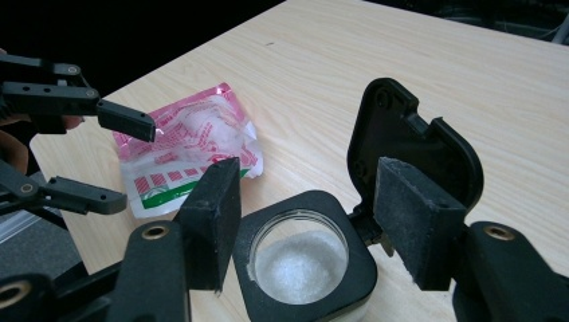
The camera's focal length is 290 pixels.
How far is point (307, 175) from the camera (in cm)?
30.6
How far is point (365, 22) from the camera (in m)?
0.507
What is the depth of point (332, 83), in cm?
40.4
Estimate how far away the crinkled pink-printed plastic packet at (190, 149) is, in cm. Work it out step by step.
Real span ≈ 13.9 cm
Edge pixels: (123, 178), (251, 124)
Span in pixels = sqrt((251 - 123)^2 + (178 - 124)^2) = 139 px
Distance = focal length * real span / span in pixels = 290 * 13.9 / 139 = 29.0 cm
